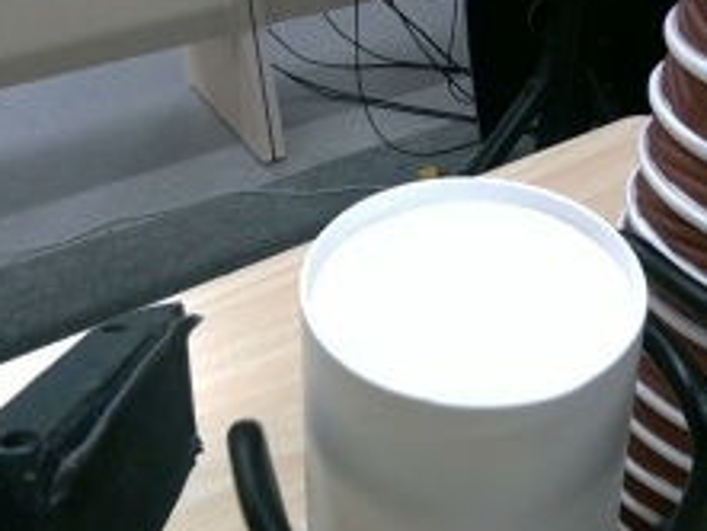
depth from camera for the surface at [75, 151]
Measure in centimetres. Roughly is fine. 189 cm.
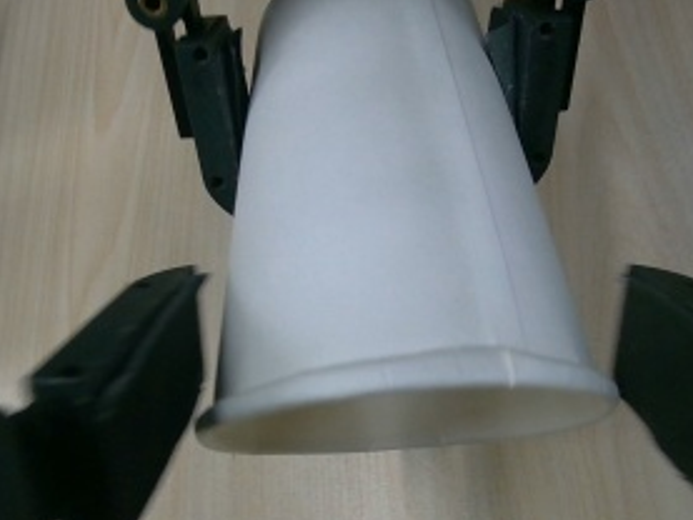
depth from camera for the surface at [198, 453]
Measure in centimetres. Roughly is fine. 18 cm.
